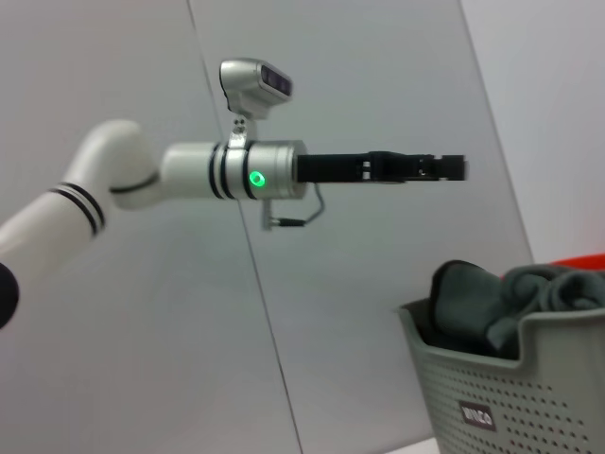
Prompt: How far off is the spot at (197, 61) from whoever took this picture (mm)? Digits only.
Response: 742

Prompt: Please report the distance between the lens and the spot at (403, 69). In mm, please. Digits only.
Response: 788

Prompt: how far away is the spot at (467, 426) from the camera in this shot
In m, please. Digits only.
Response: 0.505

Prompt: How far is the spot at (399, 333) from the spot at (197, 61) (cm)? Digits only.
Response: 44.3

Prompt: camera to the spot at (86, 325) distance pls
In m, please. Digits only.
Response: 0.697

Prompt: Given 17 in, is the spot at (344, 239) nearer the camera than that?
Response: no

